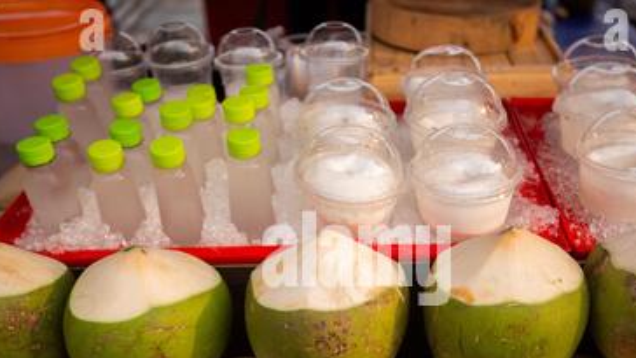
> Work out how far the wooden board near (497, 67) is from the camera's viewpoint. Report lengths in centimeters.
Approximately 151.7cm.
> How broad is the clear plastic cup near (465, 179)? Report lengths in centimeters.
Approximately 11.1cm.
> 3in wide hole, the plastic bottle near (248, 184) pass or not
Yep.
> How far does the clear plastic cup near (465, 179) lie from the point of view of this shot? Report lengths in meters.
Approximately 1.045m.
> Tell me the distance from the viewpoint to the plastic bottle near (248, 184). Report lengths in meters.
Approximately 1.033m.
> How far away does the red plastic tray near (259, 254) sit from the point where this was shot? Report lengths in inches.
Approximately 39.0in.
